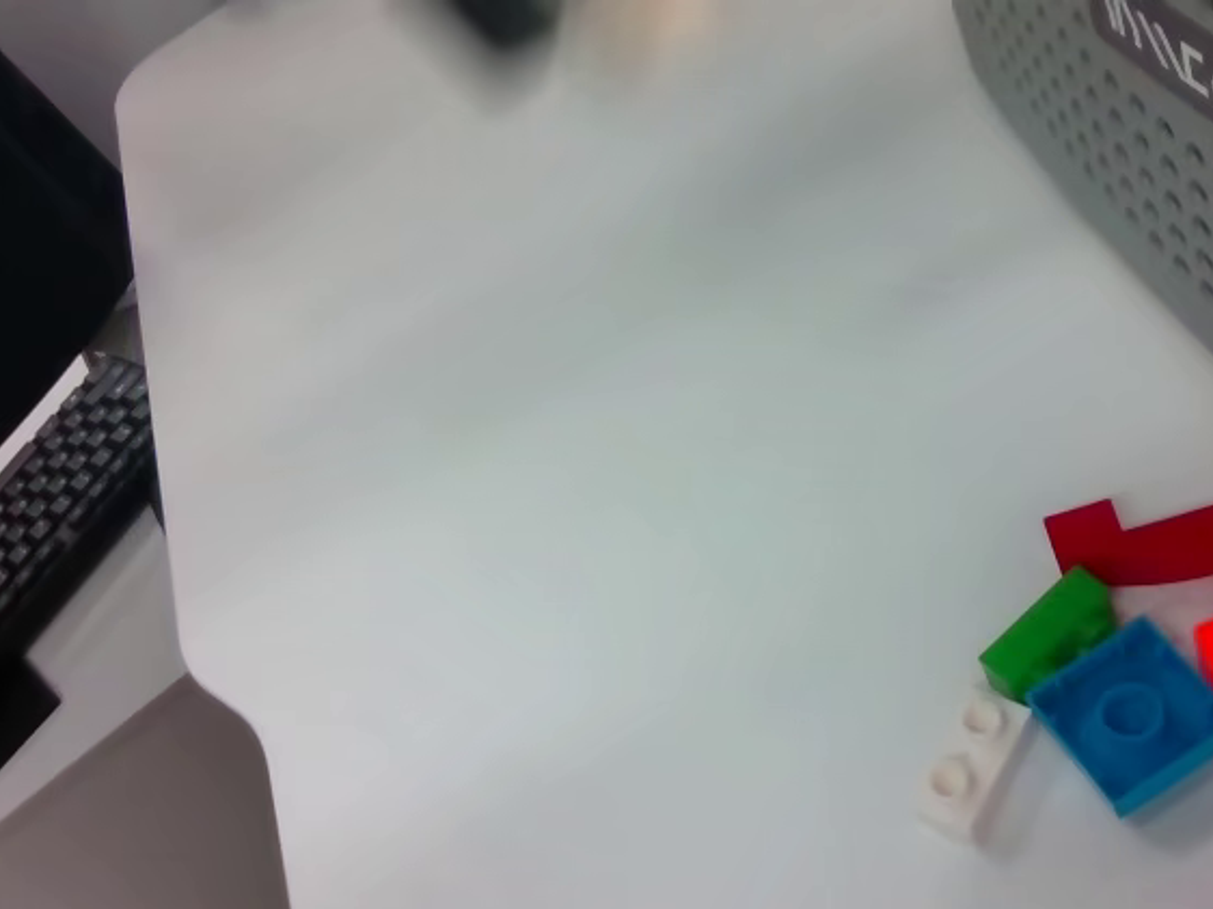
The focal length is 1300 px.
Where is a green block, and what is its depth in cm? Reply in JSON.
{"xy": [1071, 620], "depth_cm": 29.4}
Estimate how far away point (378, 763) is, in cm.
37.0
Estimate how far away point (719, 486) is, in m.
0.37
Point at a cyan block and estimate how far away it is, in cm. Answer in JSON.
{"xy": [1129, 711], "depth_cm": 28.0}
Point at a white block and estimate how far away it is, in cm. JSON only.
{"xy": [965, 778], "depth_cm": 29.6}
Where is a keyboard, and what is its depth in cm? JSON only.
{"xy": [78, 484], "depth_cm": 82.4}
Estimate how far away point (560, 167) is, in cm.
48.2
